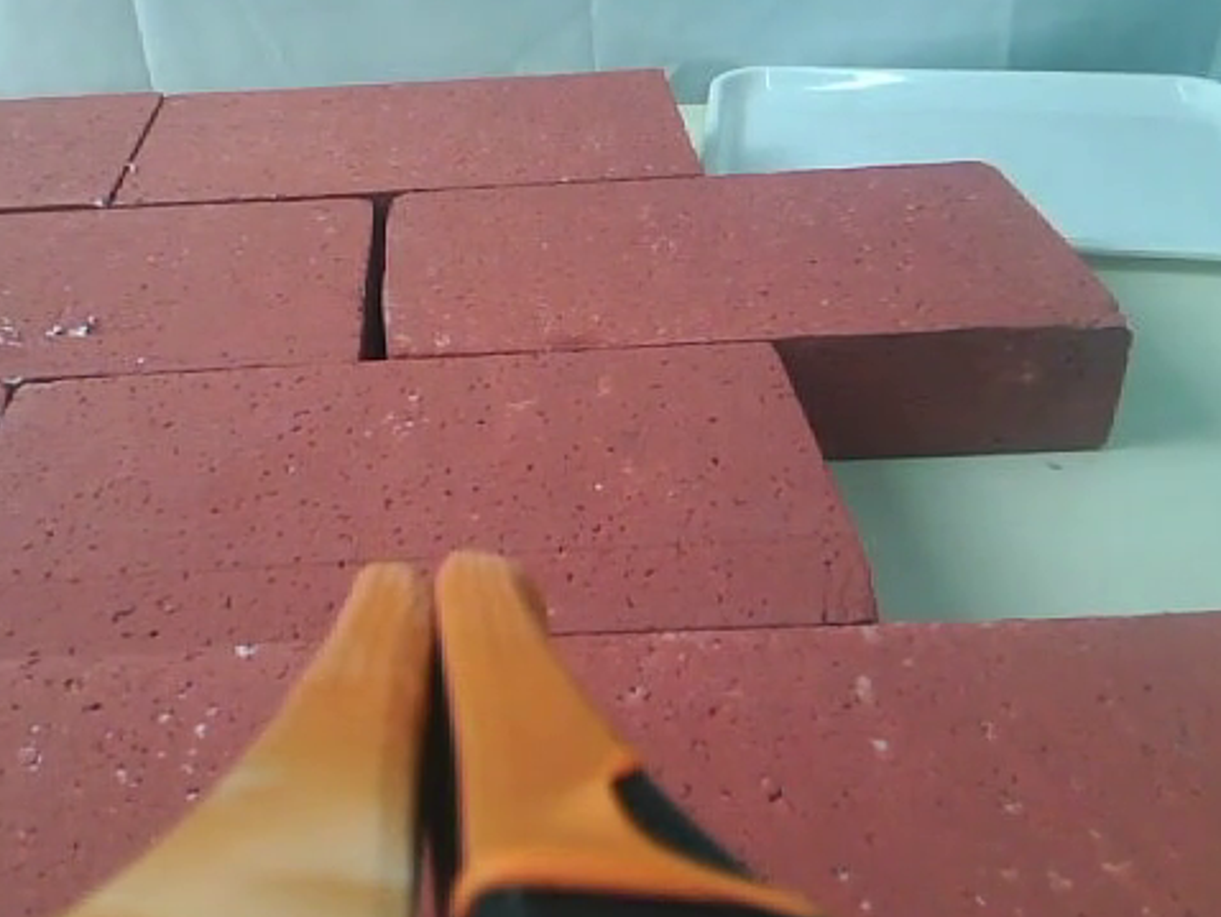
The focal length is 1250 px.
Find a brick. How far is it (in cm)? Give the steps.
Pixel: (936, 320)
Endpoints: (386, 334), (1114, 302)
Apparent span = √((1114 − 386)² + (334 − 302)²) = 729 px
Real span ≈ 23.1 cm
Distance = focal length × real span / apparent span = 1250 × 23.1 / 729 = 39.6 cm
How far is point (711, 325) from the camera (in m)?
0.403
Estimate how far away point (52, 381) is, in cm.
39.8
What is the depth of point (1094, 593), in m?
0.366
